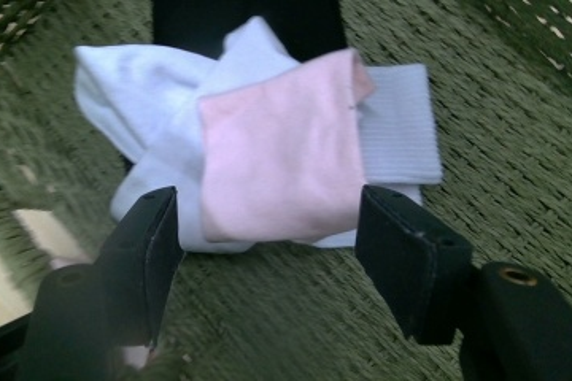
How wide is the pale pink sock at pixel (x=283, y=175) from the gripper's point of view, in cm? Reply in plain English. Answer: A grasp on the pale pink sock at pixel (x=283, y=175) requires a jaw opening of about 7.6 cm.
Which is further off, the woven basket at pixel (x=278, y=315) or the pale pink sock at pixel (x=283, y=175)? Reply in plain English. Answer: Out of the woven basket at pixel (x=278, y=315) and the pale pink sock at pixel (x=283, y=175), the one further from the camera is the woven basket.
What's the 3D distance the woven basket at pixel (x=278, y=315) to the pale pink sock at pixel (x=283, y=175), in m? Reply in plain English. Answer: The straight-line distance between the woven basket at pixel (x=278, y=315) and the pale pink sock at pixel (x=283, y=175) is 0.096 m.
